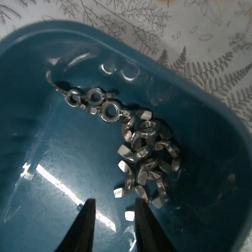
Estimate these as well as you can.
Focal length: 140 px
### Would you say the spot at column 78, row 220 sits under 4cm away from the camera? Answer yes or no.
no

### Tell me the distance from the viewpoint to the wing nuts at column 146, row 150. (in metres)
0.123m

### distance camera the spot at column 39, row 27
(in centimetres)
6.6cm

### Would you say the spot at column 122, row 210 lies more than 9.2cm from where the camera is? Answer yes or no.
yes

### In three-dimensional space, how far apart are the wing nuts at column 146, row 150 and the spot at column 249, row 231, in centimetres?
7.2cm

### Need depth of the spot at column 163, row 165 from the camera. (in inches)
5.2in

